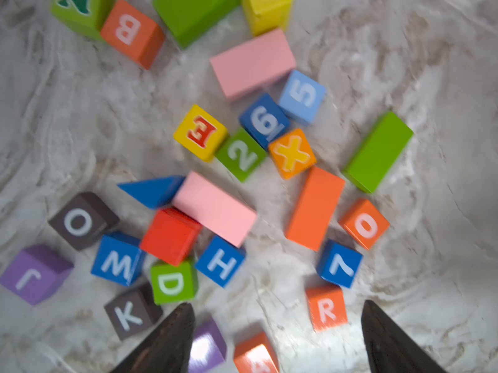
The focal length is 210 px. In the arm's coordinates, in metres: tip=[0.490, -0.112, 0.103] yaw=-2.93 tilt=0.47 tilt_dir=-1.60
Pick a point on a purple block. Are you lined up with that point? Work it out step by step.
Purple block: pixel (33, 277)
Spot straight below the gripper: (266, 255)
Offset right in the image ~ -0.168 m
Offset up in the image ~ -0.006 m
Image right, in the arm's axes = (cos(yaw), sin(yaw)) = (cos(-2.93), sin(-2.93)) = (-0.978, -0.210)
Image up, in the arm's axes = (-sin(yaw), cos(yaw)) = (0.210, -0.978)
Move = offset right * image right + offset up * image up = -0.168 * (-0.978, -0.210) + (-0.006) * (0.210, -0.978) = (0.163, 0.041) m
Goal = tip + move = (0.490, -0.112) + (0.163, 0.041) = (0.653, -0.071) m
Distance to move = sqrt(0.163**2 + 0.041**2) = 0.168 m
Lined up (within 0.02 m)? 0.168 >= 0.02, so no
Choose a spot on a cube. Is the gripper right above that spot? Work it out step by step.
Cube: pixel (85, 218)
Spot straight below the gripper: (266, 255)
Offset right in the image ~ -0.132 m
Offset up in the image ~ 0.034 m
Image right, in the arm's axes = (cos(yaw), sin(yaw)) = (cos(-2.93), sin(-2.93)) = (-0.978, -0.210)
Image up, in the arm's axes = (-sin(yaw), cos(yaw)) = (0.210, -0.978)
Move = offset right * image right + offset up * image up = -0.132 * (-0.978, -0.210) + 0.034 * (0.210, -0.978) = (0.136, -0.006) m
Goal = tip + move = (0.490, -0.112) + (0.136, -0.006) = (0.626, -0.118) m
Distance to move = sqrt(0.136**2 + (-0.006)**2) = 0.136 m
Lined up (within 0.02 m)? 0.136 >= 0.02, so no
